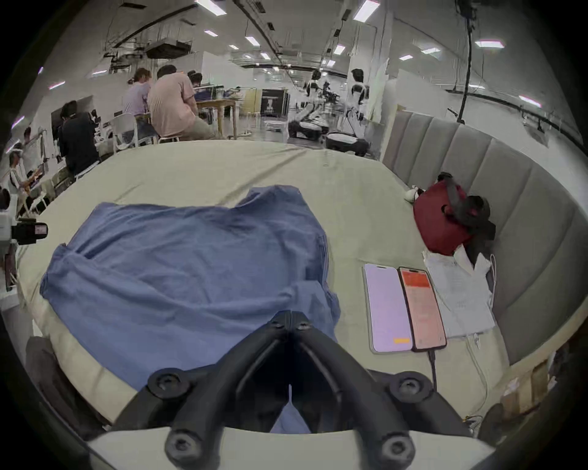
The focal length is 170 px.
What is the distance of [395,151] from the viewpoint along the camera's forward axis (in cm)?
73.5

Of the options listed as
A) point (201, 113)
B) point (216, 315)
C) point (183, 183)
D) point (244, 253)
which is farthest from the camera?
point (201, 113)

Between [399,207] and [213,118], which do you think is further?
[213,118]

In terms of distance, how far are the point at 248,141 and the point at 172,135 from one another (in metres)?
0.921

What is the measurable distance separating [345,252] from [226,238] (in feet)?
0.706

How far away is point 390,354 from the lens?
0.177 meters

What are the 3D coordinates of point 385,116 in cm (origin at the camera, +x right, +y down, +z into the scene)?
(156.7, -204.4, 228.6)

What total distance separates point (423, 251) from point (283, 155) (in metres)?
0.633

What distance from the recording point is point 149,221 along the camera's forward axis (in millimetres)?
296

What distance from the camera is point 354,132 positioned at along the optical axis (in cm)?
246.3

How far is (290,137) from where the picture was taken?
325.5 cm

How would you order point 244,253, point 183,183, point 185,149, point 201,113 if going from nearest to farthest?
1. point 244,253
2. point 183,183
3. point 185,149
4. point 201,113

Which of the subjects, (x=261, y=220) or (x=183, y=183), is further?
(x=183, y=183)

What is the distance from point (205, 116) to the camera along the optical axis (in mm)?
2094

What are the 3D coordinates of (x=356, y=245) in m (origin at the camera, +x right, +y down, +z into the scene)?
(0.123, 0.020, 0.329)

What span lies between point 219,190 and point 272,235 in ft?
0.742

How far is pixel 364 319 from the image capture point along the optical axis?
0.712ft

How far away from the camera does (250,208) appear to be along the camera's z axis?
34.5cm

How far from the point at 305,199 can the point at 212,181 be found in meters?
0.272

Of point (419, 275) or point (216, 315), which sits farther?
point (419, 275)

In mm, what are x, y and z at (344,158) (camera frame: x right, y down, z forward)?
(252, -385, 800)

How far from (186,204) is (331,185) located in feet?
1.358

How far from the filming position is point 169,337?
15.5 centimetres
